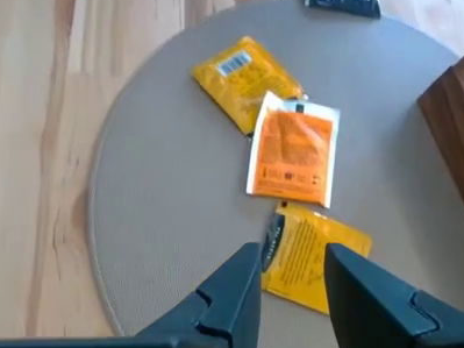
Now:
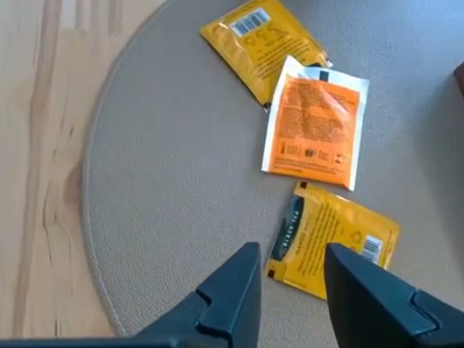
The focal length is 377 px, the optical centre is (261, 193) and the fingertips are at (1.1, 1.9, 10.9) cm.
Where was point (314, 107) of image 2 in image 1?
[291, 136]
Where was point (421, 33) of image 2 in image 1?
[385, 66]
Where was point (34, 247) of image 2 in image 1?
[45, 265]
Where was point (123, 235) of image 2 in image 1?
[125, 253]
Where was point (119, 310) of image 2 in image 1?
[121, 320]
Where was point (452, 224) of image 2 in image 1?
[420, 234]
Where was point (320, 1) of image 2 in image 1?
[293, 42]
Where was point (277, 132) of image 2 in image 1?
[259, 158]
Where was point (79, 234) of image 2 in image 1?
[85, 253]
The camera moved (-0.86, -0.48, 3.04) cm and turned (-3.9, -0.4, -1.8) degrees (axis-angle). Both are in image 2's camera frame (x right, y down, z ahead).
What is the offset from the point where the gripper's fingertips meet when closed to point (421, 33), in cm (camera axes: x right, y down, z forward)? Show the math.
Match in image 1: (385, 66)
Lens distortion: small
With the camera's turn undone = (385, 66) rotated by (3.9, 0.4, 1.8) degrees = (396, 41)
Shift in x = 396 − 421 = -25 px
Pixels from centre = 396 − 261 = 135 px
Depth = (focal length × move right − pixels from centre × move ahead) ÷ shift = (377 × (-0.86) − 135 × 3.04) ÷ (-25) = (-324.22 − 410.4) ÷ (-25) = -734.62 ÷ (-25) = 29.4 cm
Right of the camera ≈ 12.6 cm
Down from the camera ≈ -12.6 cm
Offset = (right, down, depth) − fingertips = (12.6, -12.6, 29.4) − (1.1, 1.9, 10.9) = (11.5, -14.5, 18.5) cm
Between the fingers? no
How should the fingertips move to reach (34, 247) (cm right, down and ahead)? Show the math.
Match in image 1: (45, 265)
Lens distortion: small
With the camera's turn undone = (45, 265) rotated by (3.9, 0.4, 1.8) degrees = (49, 232)
Shift in x = 49 − 34 = 15 px
Pixels from centre = 49 − 261 = -212 px
Depth = (focal length × move right − pixels from centre × move ahead) ÷ shift = (377 × (-0.86) − (-212) × 3.04) ÷ 15 = (-324.22 − (-644.48)) ÷ 15 = 320.26 ÷ 15 = 21.4 cm
Right of the camera ≈ -13.1 cm
Down from the camera ≈ 3.1 cm
Offset = (right, down, depth) − fingertips = (-13.1, 3.1, 21.4) − (1.1, 1.9, 10.9) = (-14.2, 1.2, 10.5) cm
Between the fingers? no
